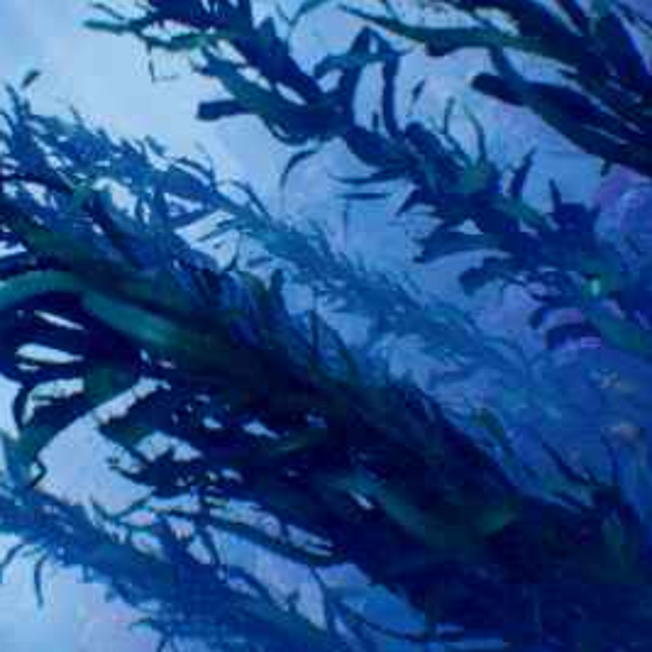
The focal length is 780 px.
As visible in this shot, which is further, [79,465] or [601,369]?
[79,465]

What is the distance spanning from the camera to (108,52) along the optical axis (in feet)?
173

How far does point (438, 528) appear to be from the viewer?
11.2 ft

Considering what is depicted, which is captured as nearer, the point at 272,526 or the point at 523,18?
the point at 523,18

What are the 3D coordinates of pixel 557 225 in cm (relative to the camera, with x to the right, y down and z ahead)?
(146, -69, 544)

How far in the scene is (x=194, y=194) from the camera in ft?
23.2

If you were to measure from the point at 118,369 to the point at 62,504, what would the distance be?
378cm

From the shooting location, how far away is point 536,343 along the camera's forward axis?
1138cm

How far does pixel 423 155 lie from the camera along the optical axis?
5433 millimetres

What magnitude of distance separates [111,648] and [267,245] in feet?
37.1

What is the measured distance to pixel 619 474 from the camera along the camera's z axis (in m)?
7.54

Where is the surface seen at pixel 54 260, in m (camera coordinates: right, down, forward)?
(-1.17, -0.28, 3.20)

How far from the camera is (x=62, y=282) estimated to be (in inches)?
117

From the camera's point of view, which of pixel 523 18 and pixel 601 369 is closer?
pixel 523 18

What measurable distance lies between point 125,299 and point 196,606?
3.27m

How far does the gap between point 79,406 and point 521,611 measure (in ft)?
8.16

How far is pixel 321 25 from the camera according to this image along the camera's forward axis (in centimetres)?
2267

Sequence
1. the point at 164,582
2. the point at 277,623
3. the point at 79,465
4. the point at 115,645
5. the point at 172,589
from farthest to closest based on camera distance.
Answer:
1. the point at 79,465
2. the point at 115,645
3. the point at 172,589
4. the point at 277,623
5. the point at 164,582

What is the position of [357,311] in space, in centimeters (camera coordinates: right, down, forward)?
(23, -17, 752)

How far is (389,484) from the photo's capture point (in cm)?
352

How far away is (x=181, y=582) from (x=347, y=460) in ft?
8.91

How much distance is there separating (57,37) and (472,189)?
34671mm

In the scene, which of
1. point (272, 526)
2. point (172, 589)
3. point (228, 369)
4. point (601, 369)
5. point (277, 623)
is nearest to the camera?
point (228, 369)
